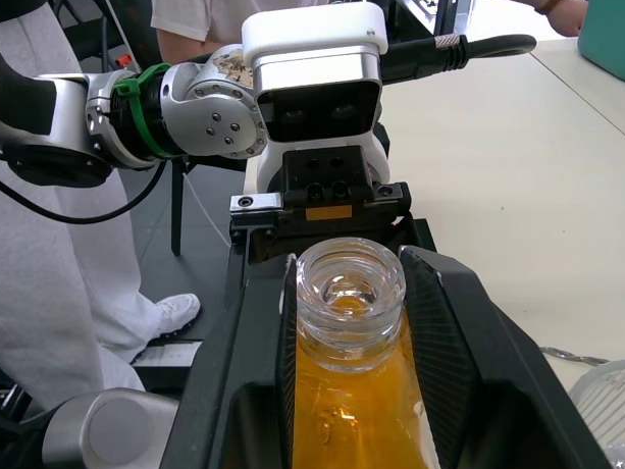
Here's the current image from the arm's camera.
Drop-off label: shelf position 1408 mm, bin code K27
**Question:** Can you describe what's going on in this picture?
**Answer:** A robot's black gripper holds an open glass bottle of orange liquid beside a pale tabletop, with another robot arm and people in light clothing nearby.

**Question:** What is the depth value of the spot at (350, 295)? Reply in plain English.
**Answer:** In camera coordinates, the spot at (350, 295) has a depth of 9.8 cm.

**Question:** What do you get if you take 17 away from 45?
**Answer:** 28

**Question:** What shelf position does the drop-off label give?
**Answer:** 1408 mm

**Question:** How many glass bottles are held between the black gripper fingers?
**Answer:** There is one glass bottle between the fingers.

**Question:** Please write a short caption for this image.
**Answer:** Robot gripper holding a bottle

